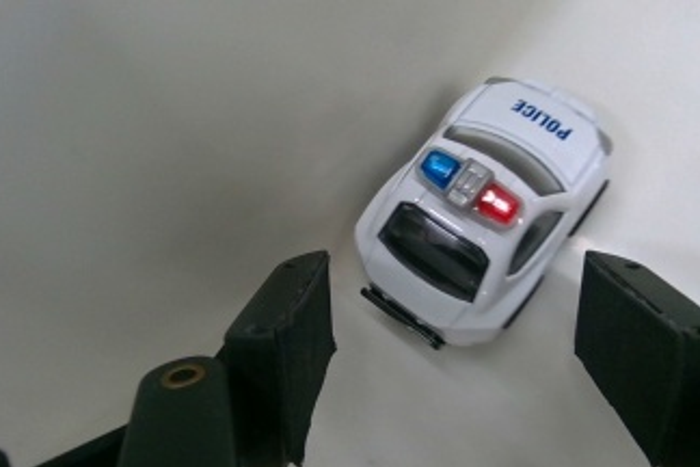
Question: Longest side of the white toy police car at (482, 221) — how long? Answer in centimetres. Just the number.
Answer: 6.5

